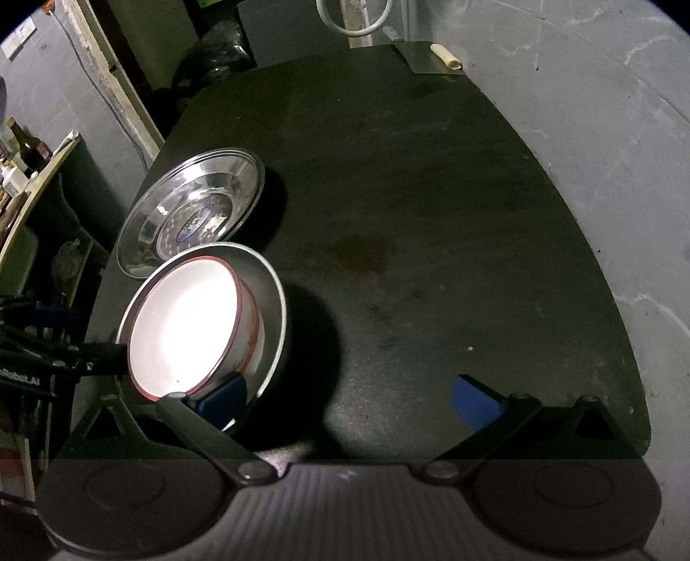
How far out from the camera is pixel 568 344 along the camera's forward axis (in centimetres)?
18.5

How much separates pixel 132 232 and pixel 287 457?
0.850 feet

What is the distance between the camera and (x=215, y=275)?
0.17m

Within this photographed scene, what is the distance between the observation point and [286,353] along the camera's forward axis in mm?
165

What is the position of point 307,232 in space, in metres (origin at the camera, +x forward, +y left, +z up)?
(0.262, 0.034, 0.053)

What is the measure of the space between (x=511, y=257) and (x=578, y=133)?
127 mm

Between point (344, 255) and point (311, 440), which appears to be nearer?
point (311, 440)

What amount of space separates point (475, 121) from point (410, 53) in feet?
0.82

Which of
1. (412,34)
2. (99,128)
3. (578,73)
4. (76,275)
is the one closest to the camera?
(578,73)

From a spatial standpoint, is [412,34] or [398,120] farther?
[412,34]

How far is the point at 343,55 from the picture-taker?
0.47 metres

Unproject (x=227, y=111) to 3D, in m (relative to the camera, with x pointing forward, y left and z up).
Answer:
(0.421, 0.190, 0.291)

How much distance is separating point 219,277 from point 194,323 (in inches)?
1.18

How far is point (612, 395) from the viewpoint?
0.16 meters

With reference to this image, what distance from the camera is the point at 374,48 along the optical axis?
0.48 metres

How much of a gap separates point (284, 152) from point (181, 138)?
0.23 meters

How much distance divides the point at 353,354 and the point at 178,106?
6.332 feet

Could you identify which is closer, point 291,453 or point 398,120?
point 291,453

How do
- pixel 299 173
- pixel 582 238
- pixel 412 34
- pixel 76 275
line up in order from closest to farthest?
1. pixel 582 238
2. pixel 299 173
3. pixel 412 34
4. pixel 76 275

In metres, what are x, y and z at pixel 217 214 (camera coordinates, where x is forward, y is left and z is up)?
(0.278, 0.123, 0.077)

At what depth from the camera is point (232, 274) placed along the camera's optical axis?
0.17 metres

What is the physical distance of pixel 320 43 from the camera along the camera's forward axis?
0.91 metres

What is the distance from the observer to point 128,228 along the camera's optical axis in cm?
26.6
